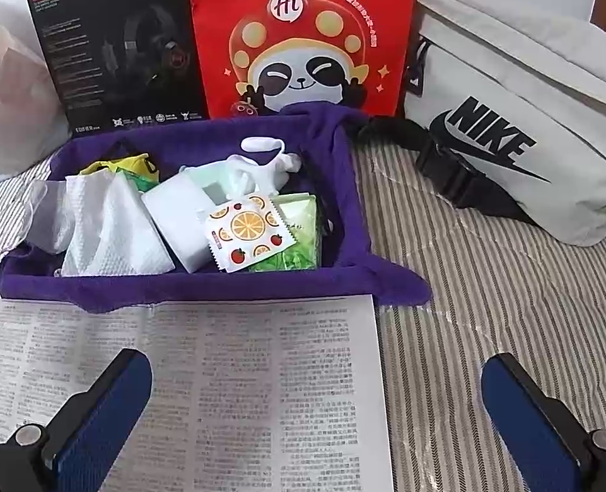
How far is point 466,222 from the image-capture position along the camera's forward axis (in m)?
0.356

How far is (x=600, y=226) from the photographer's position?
1.003 feet

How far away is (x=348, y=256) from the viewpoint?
0.291 metres

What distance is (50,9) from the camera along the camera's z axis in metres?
0.315

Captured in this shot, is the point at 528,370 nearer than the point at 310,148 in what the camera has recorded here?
Yes

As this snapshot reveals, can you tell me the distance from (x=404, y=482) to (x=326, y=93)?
1.247 ft

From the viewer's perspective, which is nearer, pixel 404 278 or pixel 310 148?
pixel 404 278

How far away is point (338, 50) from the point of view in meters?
0.365

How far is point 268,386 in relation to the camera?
0.261 metres

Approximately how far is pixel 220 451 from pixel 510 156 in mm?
350

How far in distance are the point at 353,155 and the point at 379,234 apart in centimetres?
11.3

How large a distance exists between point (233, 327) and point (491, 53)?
1.102 feet

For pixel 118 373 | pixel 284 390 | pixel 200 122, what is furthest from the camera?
pixel 200 122

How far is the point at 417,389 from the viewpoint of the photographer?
256mm

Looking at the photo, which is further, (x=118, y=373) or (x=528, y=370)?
(x=528, y=370)

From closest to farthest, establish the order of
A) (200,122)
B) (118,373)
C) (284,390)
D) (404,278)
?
(118,373), (284,390), (404,278), (200,122)

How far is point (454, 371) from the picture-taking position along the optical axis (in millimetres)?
262

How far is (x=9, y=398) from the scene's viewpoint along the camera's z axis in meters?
0.244

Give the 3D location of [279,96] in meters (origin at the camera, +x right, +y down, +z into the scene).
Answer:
(-0.028, -0.167, 0.411)

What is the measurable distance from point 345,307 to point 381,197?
0.137m

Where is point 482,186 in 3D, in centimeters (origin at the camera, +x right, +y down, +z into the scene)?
(17.5, -5.8, 34.7)

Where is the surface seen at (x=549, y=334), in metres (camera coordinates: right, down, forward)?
(0.207, 0.075, 0.274)

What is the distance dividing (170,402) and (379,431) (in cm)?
14.9
